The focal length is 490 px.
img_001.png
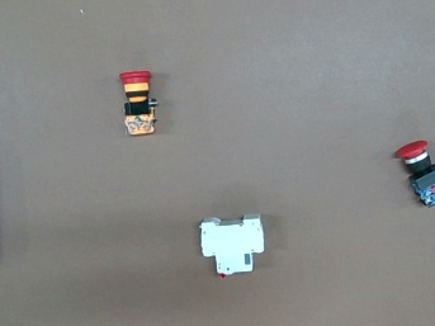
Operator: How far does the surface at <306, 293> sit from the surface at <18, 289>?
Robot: 38.7 cm
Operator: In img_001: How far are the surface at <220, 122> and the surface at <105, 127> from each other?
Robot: 14.7 cm
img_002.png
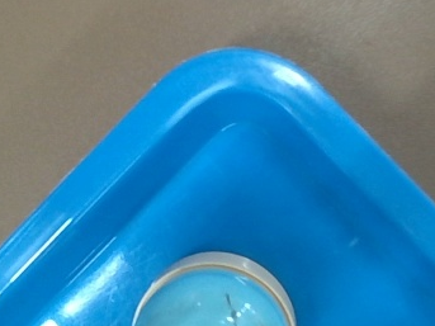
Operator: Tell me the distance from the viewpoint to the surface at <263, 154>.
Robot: 18.8 cm
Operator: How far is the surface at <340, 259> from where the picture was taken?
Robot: 18.7 cm
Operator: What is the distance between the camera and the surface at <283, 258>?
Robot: 19.0 cm
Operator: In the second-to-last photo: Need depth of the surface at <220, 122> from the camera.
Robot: 62.8 cm
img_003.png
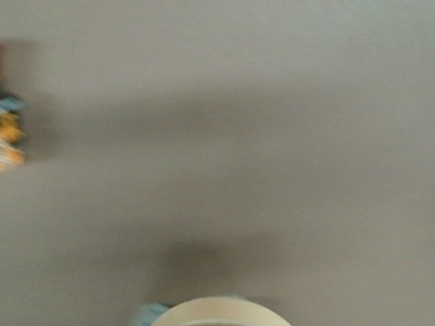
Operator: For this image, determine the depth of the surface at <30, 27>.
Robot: 31.1 cm
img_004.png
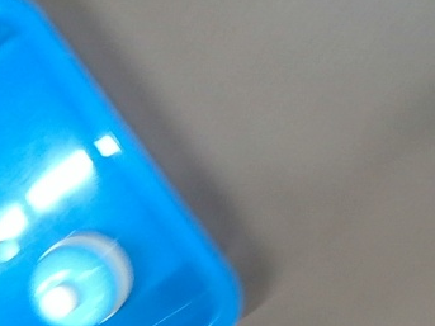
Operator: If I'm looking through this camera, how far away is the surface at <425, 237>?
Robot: 30.9 cm
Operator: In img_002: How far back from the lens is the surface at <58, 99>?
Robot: 19.9 cm
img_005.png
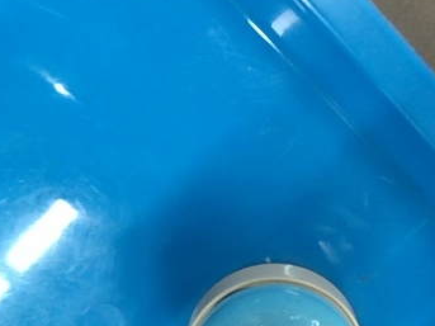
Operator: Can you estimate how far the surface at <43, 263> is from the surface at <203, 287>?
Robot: 5.7 cm
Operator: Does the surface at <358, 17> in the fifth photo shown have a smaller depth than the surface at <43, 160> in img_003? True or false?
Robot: true
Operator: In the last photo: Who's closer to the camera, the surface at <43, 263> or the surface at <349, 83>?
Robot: the surface at <349, 83>
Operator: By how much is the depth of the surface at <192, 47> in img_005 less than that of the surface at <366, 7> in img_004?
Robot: 12.7 cm
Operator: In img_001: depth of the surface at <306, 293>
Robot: 63.5 cm
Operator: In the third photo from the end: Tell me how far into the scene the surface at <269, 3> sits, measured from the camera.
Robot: 29.0 cm
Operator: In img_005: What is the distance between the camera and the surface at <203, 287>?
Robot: 17.6 cm
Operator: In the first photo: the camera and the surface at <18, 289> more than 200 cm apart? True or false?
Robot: false
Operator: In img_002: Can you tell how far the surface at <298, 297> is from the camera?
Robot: 19.1 cm
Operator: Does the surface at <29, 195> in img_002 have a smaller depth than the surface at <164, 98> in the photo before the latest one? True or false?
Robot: true
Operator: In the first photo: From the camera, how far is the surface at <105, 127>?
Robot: 64.5 cm
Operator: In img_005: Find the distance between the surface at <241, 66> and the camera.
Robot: 16.4 cm
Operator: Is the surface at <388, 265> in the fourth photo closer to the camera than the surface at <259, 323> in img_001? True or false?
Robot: true
